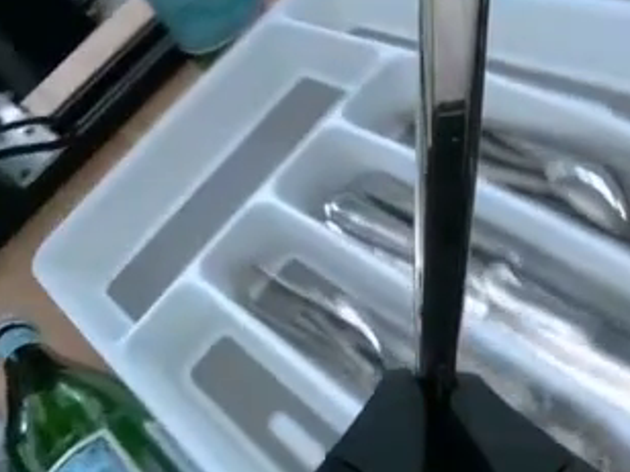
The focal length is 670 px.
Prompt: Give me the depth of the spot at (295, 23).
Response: Approx. 19.1 inches.

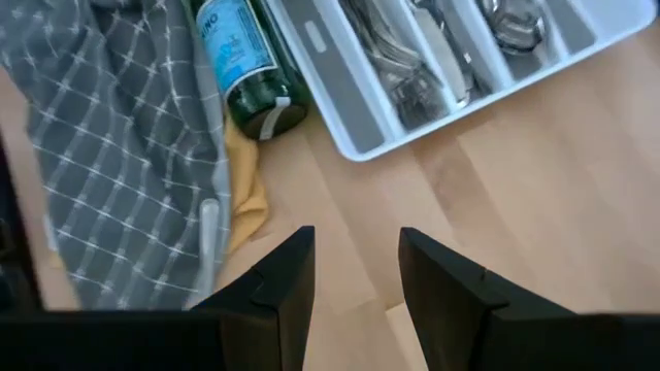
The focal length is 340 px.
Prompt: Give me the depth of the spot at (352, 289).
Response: Approx. 13.1 inches.

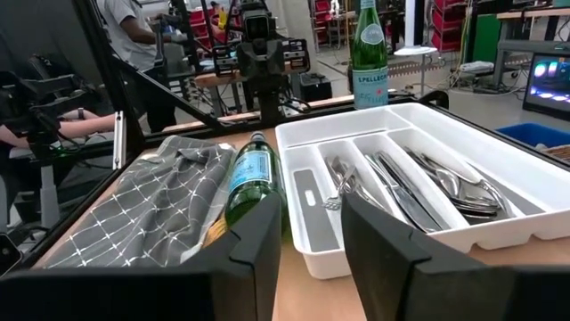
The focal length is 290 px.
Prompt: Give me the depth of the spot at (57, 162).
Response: Approx. 30.1 inches.

